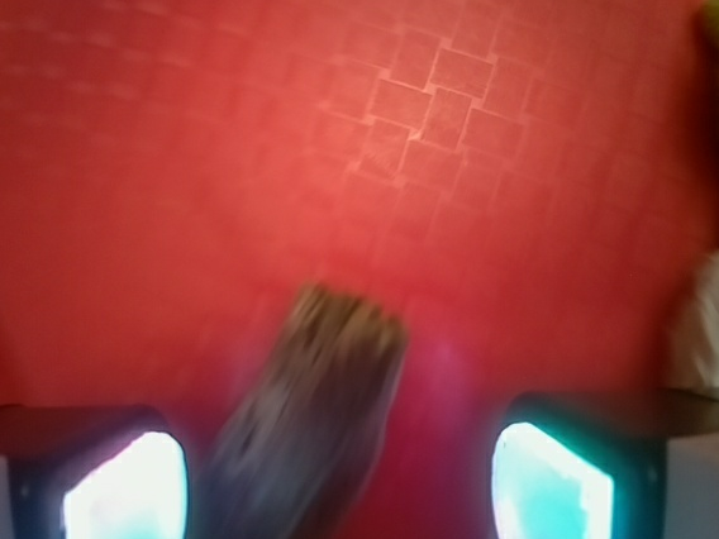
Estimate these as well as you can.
1. Tell me how far into the scene the surface at 294,27 sits, measured from the camera.
0.096 metres
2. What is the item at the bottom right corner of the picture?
A gripper finger with a glowing tip.
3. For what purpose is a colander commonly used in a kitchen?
A colander is commonly used to drain water from foods such as pasta or washed vegetables.
4. What's the depth to the surface at 317,472?
0.088 metres
5. Are the camera and the surface at 429,206 more than 0.15 metres apart? Write 1 for yes and 0 for no.
0
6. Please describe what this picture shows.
A blurry, brownish-grey elongated object lies on a red surface with a woven-style pattern, between two dark gripper fingers with brightly glowing tips, while parts of other pale and greenish objects appear at the right edge.
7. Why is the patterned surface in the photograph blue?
The patterned surface is not blue; it is red.
8. Camera distance of the point at 308,434?
0.089 metres
